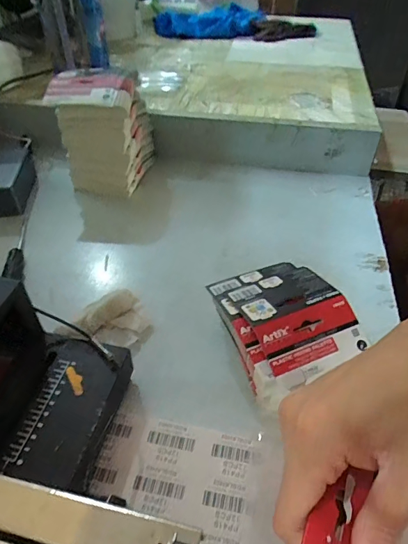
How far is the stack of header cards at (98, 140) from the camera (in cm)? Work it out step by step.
Opposite edges: (98, 69), (98, 195)
Real size: about 20.3 cm
Apparent size = 195 - 69 = 126 px
Focal length: about 400 px
Depth = focal length * real size / apparent size = 400 * 20.3 / 126 = 64.4 cm
